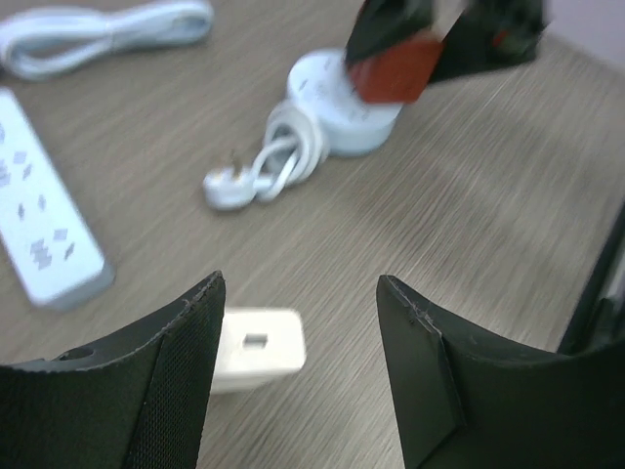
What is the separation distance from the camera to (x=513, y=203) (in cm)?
33.3

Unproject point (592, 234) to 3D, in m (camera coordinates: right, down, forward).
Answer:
(0.241, -0.002, 0.328)

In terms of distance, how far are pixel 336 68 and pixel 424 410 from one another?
0.305 m

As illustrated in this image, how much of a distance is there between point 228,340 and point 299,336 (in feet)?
0.130

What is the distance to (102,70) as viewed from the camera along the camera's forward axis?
13.63 inches

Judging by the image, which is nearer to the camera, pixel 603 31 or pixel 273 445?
pixel 273 445

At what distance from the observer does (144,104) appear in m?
0.333

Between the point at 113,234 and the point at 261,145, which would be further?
the point at 261,145

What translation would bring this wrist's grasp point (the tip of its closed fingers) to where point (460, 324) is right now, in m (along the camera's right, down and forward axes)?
(0.040, 0.004, -0.055)

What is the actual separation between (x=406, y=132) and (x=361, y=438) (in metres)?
0.259

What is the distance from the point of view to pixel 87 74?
341 mm

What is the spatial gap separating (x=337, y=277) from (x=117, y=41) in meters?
0.283

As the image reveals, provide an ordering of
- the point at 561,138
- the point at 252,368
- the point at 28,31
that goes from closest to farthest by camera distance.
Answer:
the point at 252,368 → the point at 28,31 → the point at 561,138

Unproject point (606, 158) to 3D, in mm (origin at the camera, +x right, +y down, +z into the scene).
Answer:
(290, -77, 374)

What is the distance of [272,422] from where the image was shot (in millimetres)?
230

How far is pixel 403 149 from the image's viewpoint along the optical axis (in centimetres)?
34.6

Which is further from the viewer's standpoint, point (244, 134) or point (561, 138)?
point (561, 138)

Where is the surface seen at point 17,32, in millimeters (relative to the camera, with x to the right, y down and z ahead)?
(-234, -161, 300)

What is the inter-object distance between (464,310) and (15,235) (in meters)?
0.304

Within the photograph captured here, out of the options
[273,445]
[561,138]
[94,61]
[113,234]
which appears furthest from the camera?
[561,138]

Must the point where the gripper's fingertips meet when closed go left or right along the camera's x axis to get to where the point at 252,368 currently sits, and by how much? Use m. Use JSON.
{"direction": "left", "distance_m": 0.026}

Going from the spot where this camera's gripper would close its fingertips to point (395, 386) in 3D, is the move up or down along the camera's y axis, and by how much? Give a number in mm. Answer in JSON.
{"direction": "down", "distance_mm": 29}

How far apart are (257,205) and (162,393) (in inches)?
8.89

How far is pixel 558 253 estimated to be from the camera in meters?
0.314

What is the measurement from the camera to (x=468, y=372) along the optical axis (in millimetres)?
70

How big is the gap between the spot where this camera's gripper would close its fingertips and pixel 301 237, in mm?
143

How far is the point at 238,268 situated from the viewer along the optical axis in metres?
0.274
